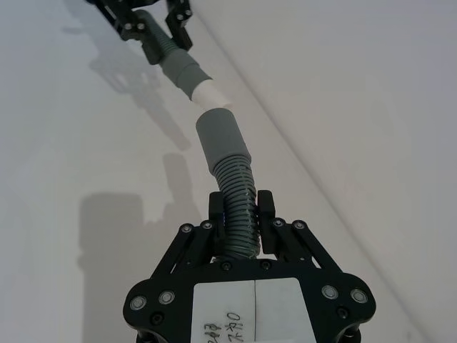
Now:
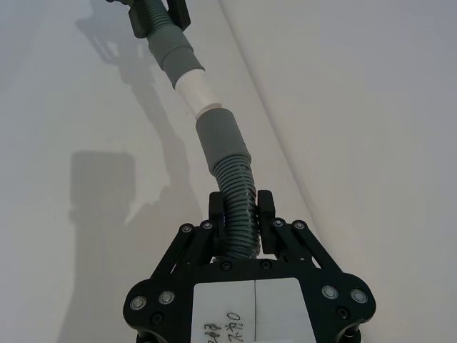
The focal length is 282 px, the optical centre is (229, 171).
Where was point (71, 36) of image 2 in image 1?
[86, 77]
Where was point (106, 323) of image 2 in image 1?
hidden
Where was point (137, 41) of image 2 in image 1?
[140, 69]
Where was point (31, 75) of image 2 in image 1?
[64, 116]
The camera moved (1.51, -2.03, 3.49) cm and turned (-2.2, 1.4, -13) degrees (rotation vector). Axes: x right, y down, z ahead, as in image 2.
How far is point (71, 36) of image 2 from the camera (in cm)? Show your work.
Match in image 1: (86, 77)
Lens distortion: small
Without the rotation = (86, 77) rotated by (2.2, -1.4, 13) degrees = (102, 32)
Shift in x = 102 - 71 = 31 px
Pixels from centre = 102 - 229 = -127 px
Depth = (focal length * move right - pixels from centre * move ahead) / shift = (282 * 1.51 - (-127) * 3.49) / 31 = (425.82 - (-443.23)) / 31 = 869.05 / 31 = 28.0 cm
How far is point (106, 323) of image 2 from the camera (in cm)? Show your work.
Match in image 1: hidden, so can't triangulate
Depth by eye ~ 19.8 cm
